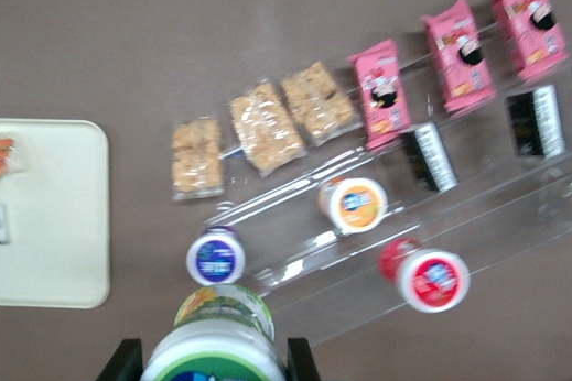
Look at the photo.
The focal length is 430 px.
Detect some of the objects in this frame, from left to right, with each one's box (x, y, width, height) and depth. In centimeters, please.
- orange white gum bottle: [317, 178, 71, 57]; 42.6 cm
- pink snack package: [348, 40, 63, 110]; 51.3 cm
- orange white gum bottle: [379, 239, 91, 74]; 37.1 cm

